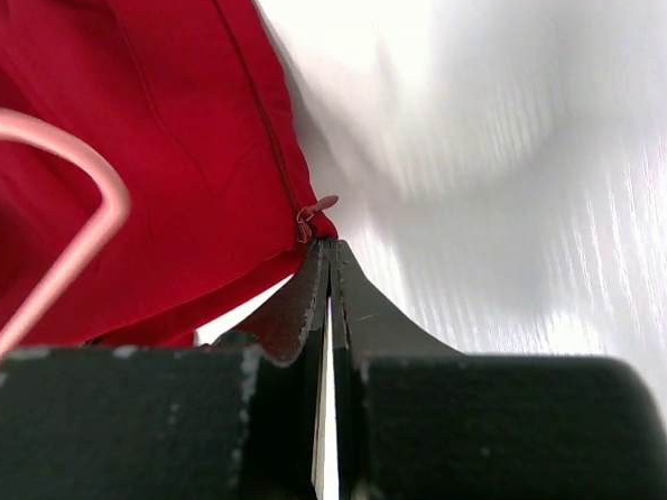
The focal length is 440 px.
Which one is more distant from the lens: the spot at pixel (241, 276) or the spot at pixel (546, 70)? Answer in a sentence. I think the spot at pixel (241, 276).
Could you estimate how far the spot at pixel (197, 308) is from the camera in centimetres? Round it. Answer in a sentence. The camera is 23 centimeters from the spot at pixel (197, 308).
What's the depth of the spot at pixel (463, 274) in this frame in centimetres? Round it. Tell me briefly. About 17 centimeters from the camera.
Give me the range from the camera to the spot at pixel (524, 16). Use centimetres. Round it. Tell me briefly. 13 centimeters or so.
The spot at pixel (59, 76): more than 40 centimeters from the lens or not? No
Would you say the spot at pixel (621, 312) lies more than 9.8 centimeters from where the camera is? Yes
